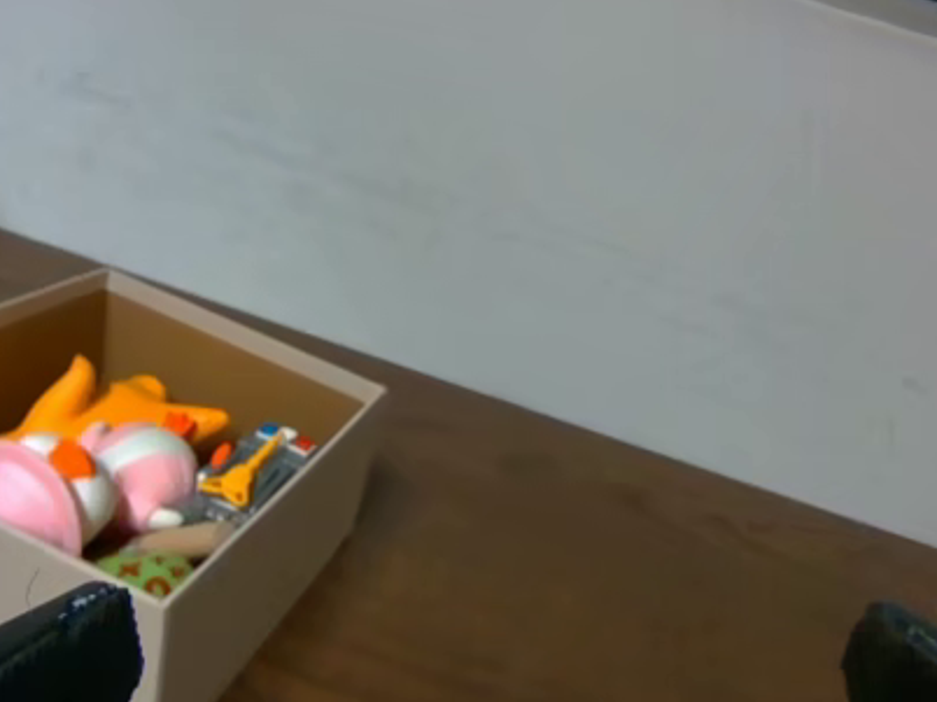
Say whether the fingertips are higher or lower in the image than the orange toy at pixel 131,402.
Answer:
Lower.
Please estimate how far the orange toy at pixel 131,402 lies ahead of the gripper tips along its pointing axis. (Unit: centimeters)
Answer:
About 27.9 centimeters.
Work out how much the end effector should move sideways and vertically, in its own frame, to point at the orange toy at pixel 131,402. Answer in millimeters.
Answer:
186 millimeters left, then 104 millimeters down.
